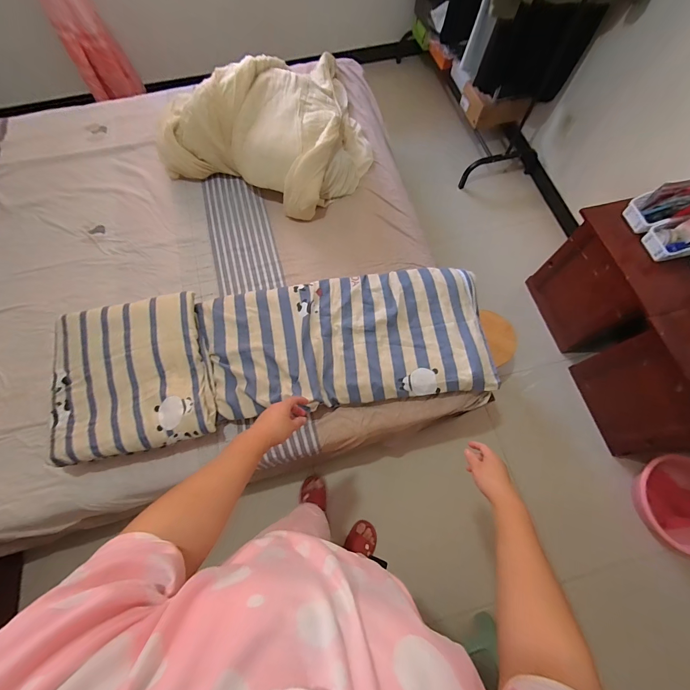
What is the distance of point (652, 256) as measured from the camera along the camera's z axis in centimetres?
110.1

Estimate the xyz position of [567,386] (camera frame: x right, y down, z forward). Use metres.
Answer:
(1.005, 0.187, 1.469)

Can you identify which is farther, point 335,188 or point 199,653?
point 335,188

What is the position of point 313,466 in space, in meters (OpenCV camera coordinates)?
(-0.130, 0.508, 1.361)

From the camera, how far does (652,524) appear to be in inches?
46.21

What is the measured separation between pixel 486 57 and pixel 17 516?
2.41m

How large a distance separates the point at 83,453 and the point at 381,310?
36.51 inches

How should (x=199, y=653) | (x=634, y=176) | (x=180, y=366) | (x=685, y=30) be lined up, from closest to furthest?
(x=199, y=653), (x=180, y=366), (x=685, y=30), (x=634, y=176)

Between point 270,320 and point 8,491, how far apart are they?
2.967 feet

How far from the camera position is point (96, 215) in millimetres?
1258

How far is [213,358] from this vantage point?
1.01m

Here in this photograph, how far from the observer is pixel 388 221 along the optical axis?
49.53 inches

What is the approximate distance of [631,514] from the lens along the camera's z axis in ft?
4.54

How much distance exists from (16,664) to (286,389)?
790 millimetres

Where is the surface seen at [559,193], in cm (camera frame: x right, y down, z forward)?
(110.4, -77.8, 166.9)

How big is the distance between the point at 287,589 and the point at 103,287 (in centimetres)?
120.6

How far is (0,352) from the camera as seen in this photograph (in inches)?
42.95

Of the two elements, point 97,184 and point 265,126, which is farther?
point 97,184

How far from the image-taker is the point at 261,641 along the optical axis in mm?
227

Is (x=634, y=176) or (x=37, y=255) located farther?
(x=634, y=176)

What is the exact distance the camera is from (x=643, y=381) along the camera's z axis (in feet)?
3.72

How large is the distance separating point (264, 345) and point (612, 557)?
174.2cm

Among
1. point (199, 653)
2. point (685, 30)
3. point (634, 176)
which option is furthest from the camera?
point (634, 176)
